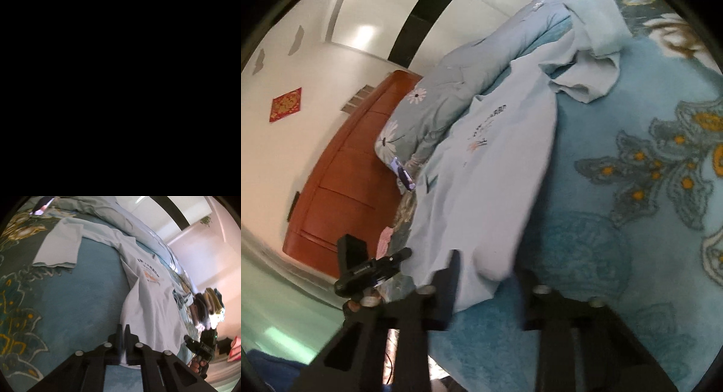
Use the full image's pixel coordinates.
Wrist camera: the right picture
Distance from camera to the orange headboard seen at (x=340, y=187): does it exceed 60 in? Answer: no
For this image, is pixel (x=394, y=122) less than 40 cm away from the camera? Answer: no
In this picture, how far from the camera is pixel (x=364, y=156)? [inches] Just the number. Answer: 34.5
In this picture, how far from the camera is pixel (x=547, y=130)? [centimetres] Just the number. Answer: 15.4
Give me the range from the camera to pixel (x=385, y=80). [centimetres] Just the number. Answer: 115.0
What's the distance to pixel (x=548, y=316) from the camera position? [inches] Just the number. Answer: 2.4
